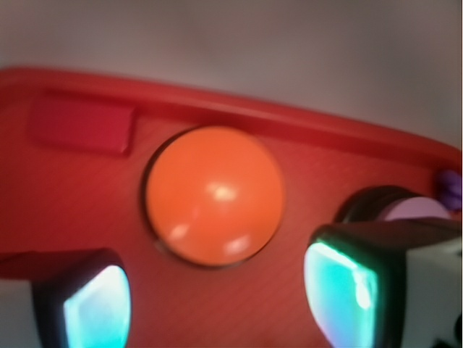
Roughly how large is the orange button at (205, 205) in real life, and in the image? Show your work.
Physical size: about 7.2 cm
Opposite edges: (166, 245), (264, 147)
Size in pixels = sqrt((264 - 166)^2 + (245 - 147)^2) = 139 px
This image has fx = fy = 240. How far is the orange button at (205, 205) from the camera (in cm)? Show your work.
Distance = focal length * physical size / size in pixels = 240 * 7.2 / 139 = 12.4 cm
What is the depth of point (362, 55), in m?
0.174
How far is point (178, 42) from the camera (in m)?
0.157
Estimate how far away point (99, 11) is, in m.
0.153
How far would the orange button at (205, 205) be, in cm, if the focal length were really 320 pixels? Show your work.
Distance = focal length * physical size / size in pixels = 320 * 7.2 / 139 = 16.6 cm
